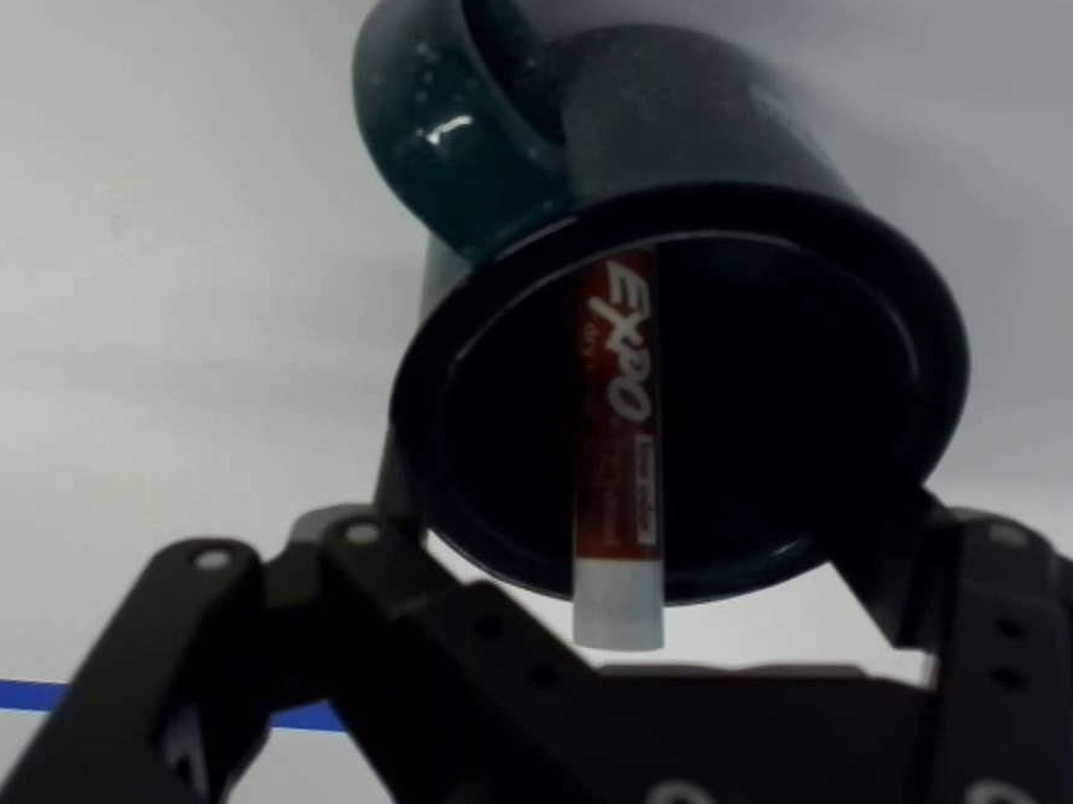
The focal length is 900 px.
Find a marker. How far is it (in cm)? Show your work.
Pixel: (620, 452)
Edges: (576, 451), (658, 451)
Apparent size = 658 - 576 = 82 px
Actual size: about 1.6 cm
Distance from the camera = focal length * actual size / apparent size = 900 * 1.6 / 82 = 17.6 cm
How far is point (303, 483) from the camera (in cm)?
30.5
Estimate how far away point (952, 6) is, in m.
0.200
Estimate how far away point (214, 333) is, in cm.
26.4
